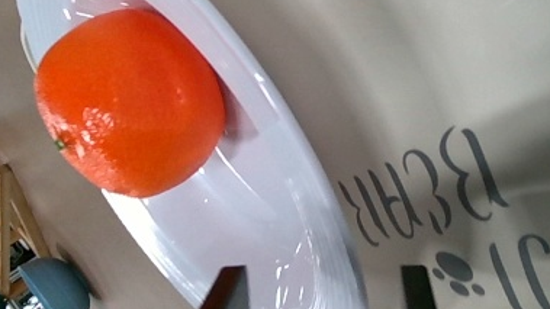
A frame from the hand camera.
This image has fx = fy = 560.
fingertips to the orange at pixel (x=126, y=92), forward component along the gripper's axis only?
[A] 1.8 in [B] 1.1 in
A
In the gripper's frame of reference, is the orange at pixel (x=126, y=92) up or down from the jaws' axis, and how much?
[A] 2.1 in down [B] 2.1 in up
B
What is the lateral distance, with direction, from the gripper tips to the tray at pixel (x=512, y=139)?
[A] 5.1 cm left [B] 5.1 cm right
B
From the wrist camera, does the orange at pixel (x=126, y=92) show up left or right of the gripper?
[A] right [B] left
B
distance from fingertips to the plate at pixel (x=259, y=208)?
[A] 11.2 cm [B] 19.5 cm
A
